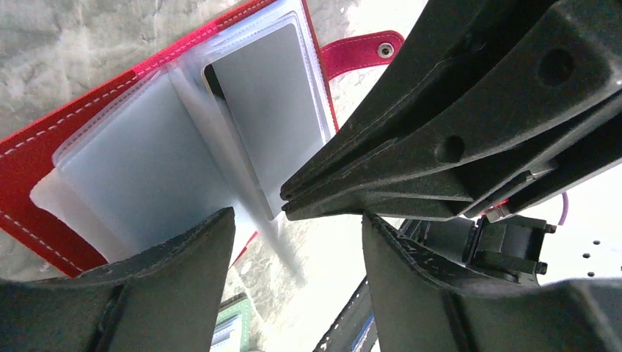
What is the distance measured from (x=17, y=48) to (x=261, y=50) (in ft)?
0.264

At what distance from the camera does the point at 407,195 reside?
0.128m

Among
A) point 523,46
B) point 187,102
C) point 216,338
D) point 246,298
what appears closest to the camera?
point 523,46

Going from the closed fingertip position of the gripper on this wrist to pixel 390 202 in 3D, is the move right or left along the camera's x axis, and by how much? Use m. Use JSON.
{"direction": "right", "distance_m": 0.042}

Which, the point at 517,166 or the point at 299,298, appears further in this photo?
the point at 299,298

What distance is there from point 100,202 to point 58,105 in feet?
0.108

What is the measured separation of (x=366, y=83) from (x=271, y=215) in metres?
0.135

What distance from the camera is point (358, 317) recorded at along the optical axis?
0.336m

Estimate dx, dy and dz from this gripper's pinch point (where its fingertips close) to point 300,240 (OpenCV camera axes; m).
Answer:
(-0.001, 0.026, 0.072)

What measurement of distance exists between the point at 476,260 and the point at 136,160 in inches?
15.24

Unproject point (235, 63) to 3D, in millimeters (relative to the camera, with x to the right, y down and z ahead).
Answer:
(-30, -47, 128)

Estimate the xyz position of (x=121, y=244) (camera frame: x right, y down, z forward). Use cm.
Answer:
(-6.6, 2.3, 11.0)

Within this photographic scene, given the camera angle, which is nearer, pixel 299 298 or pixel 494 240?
pixel 299 298

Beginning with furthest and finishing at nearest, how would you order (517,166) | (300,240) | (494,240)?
(494,240)
(300,240)
(517,166)

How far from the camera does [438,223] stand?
1.396 feet

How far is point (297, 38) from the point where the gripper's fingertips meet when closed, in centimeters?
8.5

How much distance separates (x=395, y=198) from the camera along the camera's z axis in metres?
0.143

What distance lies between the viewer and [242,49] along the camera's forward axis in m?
0.130

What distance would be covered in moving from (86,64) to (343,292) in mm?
264

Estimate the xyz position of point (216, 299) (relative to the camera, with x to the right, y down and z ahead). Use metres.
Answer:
(-0.035, 0.045, 0.116)

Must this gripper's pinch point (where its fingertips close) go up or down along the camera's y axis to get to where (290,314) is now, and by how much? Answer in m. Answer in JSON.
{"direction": "down", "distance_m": 0.083}

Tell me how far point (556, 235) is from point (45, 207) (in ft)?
1.425

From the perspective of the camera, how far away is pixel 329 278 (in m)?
0.269

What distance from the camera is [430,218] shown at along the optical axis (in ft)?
0.481

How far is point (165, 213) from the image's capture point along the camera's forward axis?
0.121 m

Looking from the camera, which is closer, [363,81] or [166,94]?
[166,94]

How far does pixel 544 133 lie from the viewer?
3.37 inches
